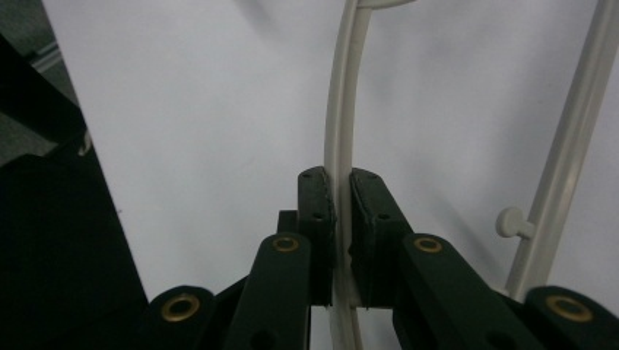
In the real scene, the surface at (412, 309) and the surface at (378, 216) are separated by 2.2 centimeters, point to point.
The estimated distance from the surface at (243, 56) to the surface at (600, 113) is 15.9 centimeters.
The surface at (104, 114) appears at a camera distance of 17.5 centimeters.
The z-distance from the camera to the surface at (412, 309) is 6.9 centimeters.
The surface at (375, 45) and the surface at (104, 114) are 15.1 centimeters apart.
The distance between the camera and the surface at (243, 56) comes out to 17.0 centimeters.
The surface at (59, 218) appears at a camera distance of 21.6 centimeters.
